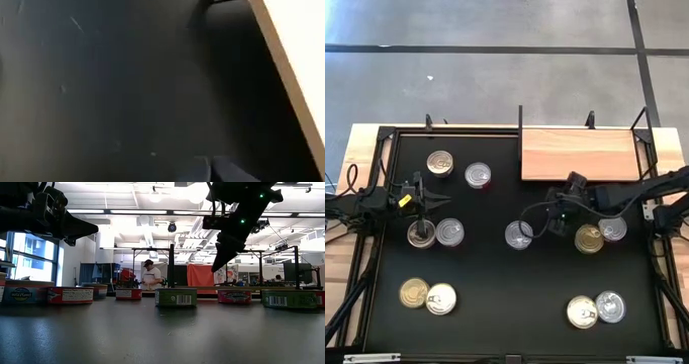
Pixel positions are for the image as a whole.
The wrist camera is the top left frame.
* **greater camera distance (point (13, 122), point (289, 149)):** Point (289, 149)
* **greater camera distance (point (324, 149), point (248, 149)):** Point (248, 149)
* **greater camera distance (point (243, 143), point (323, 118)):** Point (243, 143)
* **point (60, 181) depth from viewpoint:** 0.169 meters
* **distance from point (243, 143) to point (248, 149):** 0.005 meters
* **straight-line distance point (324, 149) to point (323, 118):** 0.017 meters
